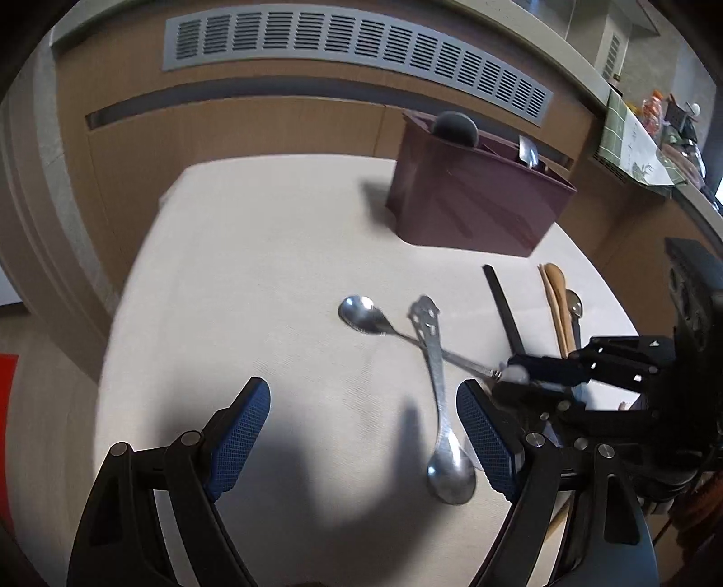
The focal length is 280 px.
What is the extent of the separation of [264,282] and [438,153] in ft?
0.525

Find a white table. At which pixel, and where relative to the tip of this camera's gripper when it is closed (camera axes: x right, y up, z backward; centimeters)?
(253, 253), offset (-8.6, 7.6, -7.5)

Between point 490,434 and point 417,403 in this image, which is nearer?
point 490,434

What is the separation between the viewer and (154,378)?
12.7cm

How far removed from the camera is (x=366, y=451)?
0.429 feet

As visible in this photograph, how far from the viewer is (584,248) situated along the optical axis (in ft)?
2.208

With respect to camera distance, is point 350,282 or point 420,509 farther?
point 350,282

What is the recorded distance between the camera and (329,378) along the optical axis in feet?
0.506

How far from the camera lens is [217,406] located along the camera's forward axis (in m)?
0.129

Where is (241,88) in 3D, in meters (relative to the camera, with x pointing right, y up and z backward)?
(-0.154, 0.275, -0.248)

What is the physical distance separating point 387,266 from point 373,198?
0.363ft

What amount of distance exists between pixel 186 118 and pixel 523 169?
0.394 meters

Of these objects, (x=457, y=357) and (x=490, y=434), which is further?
(x=457, y=357)

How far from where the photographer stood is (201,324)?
0.158 m

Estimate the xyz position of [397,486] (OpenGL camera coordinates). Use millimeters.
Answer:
(18, -93, -121)

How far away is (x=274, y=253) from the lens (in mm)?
210

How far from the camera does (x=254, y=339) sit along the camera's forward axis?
160mm

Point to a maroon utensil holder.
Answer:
(475, 199)

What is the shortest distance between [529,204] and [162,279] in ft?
1.082
